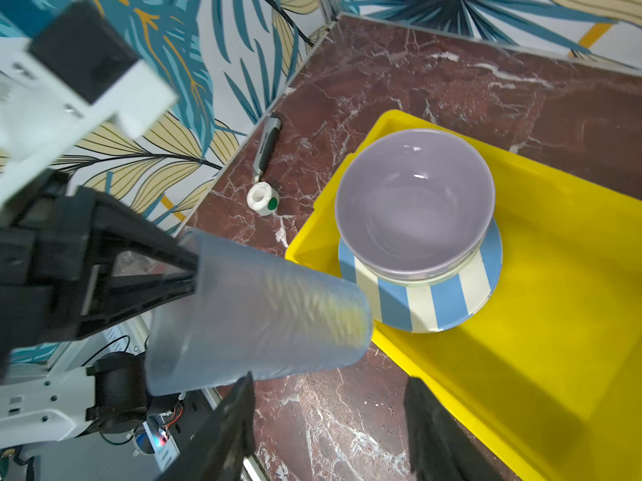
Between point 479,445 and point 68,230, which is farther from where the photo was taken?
point 479,445

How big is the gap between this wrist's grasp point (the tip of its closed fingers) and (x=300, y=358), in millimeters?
99

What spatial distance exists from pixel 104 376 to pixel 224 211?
31.6cm

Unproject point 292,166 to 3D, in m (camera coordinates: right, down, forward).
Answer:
(-0.055, -0.137, 0.532)

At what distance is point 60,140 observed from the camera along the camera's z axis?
0.396ft

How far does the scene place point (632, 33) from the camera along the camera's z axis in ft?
1.131

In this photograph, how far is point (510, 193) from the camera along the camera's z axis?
306 mm

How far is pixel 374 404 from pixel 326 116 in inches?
18.73

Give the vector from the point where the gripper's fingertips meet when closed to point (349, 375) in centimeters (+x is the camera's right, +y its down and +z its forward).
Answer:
(3.9, 12.6, 28.2)

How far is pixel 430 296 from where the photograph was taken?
331 millimetres

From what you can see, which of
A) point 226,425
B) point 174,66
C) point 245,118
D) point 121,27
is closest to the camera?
point 226,425

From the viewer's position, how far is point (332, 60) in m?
0.581

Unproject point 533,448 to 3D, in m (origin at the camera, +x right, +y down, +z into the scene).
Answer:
(0.222, 0.202, 0.281)

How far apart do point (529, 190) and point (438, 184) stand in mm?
92

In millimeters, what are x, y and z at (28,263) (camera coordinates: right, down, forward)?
(-110, 8, 104)

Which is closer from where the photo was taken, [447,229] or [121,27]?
[447,229]

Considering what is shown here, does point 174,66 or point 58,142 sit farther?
point 174,66

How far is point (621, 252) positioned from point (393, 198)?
0.783 ft

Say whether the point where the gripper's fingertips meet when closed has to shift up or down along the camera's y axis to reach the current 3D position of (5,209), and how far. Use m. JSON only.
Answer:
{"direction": "up", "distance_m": 0.061}

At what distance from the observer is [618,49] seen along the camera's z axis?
36.6 centimetres

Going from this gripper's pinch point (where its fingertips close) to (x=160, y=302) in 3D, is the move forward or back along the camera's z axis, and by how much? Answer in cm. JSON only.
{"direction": "forward", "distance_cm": 7.5}

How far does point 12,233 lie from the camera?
100 mm

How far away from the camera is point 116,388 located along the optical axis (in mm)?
349

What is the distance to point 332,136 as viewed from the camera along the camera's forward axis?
51.8cm

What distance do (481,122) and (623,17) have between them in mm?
189

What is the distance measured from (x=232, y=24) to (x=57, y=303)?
1.949ft

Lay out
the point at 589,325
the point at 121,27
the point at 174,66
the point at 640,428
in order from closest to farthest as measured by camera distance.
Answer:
1. the point at 640,428
2. the point at 589,325
3. the point at 121,27
4. the point at 174,66
